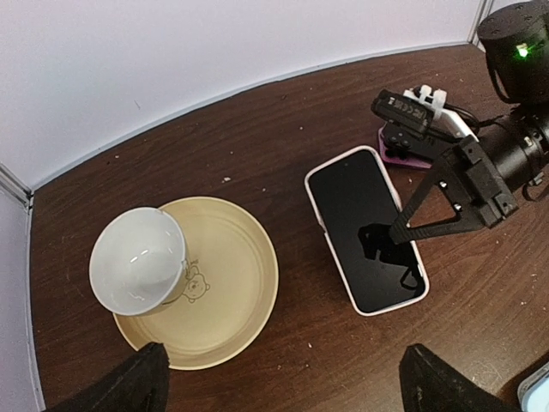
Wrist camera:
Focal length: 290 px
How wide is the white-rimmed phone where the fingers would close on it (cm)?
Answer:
Approx. 6.2 cm
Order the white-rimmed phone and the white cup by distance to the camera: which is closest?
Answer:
The white-rimmed phone
